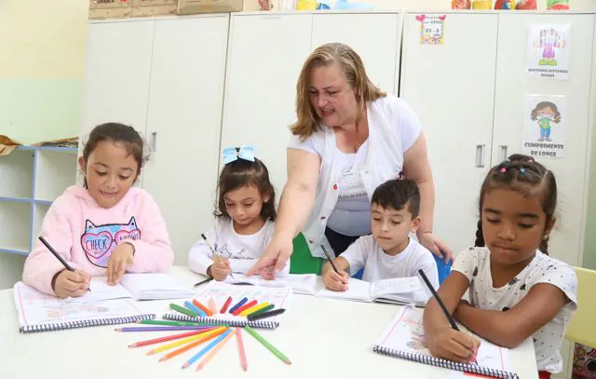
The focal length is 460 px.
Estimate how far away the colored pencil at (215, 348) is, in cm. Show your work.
Edge pixels: (235, 329), (195, 370)
True size across the line of sight ≈ 9.0 cm
Apparent size = √((235 − 195)² + (370 − 329)²) = 57 px
Depth = focal length × true size / apparent size = 460 × 9.0 / 57 = 72.6 cm
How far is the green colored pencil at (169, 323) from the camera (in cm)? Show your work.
Edge pixels: (139, 321), (199, 324)
True size across the line of sight ≈ 10.9 cm
Apparent size = √((199 − 139)² + (324 − 321)²) = 60 px
Depth = focal length × true size / apparent size = 460 × 10.9 / 60 = 83.6 cm
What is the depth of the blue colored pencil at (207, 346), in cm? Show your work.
Edge pixels: (182, 368), (232, 328)
True size across the line of sight ≈ 10.1 cm
Apparent size = √((232 − 182)² + (368 − 328)²) = 64 px
Depth = focal length × true size / apparent size = 460 × 10.1 / 64 = 72.6 cm
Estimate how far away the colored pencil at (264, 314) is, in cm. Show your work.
Edge pixels: (247, 318), (285, 310)
True size across the line of sight ≈ 7.6 cm
Apparent size = √((285 − 247)² + (318 − 310)²) = 39 px
Depth = focal length × true size / apparent size = 460 × 7.6 / 39 = 89.6 cm
